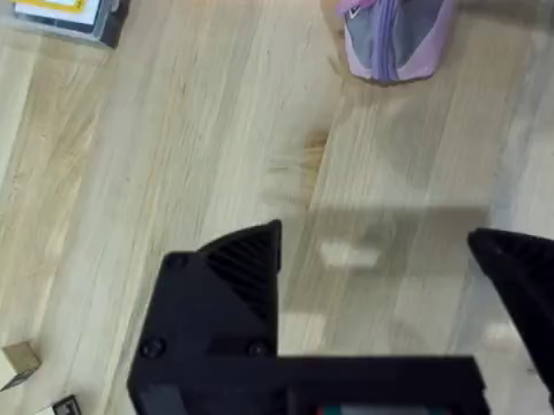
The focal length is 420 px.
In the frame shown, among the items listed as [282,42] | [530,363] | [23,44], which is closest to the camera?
[530,363]

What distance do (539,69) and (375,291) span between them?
220 millimetres

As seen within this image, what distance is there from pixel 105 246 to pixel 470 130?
1.145 ft

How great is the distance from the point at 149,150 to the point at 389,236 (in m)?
0.238

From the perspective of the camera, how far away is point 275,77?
0.382 metres

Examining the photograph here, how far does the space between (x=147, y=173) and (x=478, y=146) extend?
0.971ft

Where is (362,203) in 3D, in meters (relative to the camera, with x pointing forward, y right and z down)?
(0.356, 0.073, -0.003)

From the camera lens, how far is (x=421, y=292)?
34.0 centimetres

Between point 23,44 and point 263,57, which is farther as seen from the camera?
point 23,44

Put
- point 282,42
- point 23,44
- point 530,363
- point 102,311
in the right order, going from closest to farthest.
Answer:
point 530,363, point 282,42, point 102,311, point 23,44

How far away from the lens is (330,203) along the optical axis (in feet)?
1.189

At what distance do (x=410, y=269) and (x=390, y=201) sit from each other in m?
0.058

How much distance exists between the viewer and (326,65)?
37.2 centimetres

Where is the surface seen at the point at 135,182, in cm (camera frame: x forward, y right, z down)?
(40.9, -13.7, -2.4)

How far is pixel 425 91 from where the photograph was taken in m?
0.352

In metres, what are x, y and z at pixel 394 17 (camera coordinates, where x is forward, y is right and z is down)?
(0.289, 0.080, -0.130)

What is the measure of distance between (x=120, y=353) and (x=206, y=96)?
10.26 inches

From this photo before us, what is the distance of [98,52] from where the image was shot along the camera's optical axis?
428 mm

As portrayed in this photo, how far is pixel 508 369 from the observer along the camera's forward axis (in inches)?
12.66

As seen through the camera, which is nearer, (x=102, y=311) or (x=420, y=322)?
(x=420, y=322)

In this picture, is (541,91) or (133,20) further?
(133,20)

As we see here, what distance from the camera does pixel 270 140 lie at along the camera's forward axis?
1.244 feet

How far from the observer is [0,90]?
0.456 m
